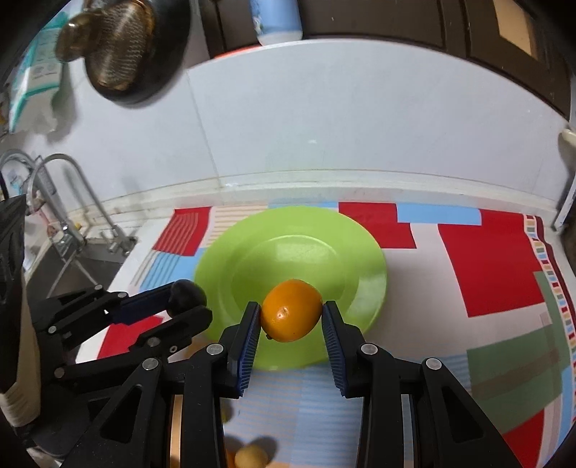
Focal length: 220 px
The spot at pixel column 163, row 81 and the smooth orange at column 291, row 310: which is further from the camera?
the spot at pixel column 163, row 81
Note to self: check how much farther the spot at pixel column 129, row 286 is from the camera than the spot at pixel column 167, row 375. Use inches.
about 8 in
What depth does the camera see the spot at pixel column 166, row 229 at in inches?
about 13 in
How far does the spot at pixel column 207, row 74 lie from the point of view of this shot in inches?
about 8 in
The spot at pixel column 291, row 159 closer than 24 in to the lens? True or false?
true
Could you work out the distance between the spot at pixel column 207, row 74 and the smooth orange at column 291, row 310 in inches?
about 12 in
